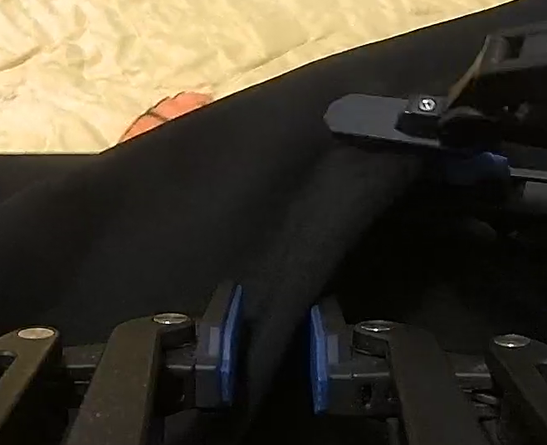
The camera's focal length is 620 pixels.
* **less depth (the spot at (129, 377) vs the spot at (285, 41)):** The spot at (129, 377)
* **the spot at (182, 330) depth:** 11 centimetres
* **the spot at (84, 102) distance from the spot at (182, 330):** 19 centimetres
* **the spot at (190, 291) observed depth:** 16 centimetres
